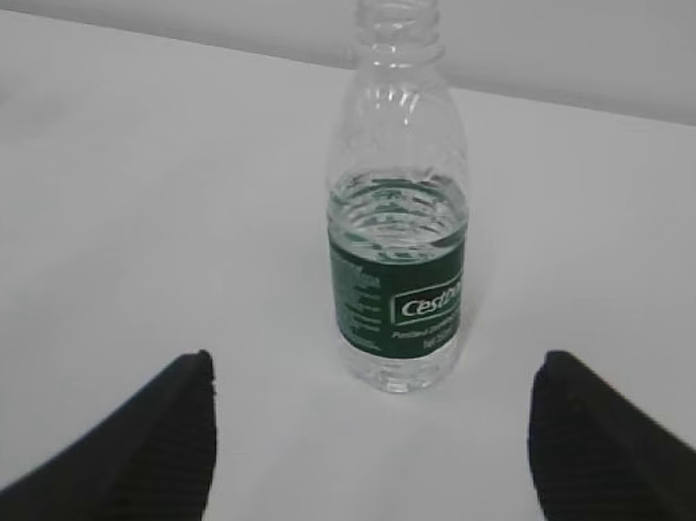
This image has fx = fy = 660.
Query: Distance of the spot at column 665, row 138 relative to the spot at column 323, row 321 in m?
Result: 0.304
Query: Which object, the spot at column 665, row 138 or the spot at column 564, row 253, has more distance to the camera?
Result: spot at column 665, row 138
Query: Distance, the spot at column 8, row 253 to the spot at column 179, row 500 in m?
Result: 0.364
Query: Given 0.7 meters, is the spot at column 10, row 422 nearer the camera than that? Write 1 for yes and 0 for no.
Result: 1
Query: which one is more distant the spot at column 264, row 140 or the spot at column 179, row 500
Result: spot at column 264, row 140
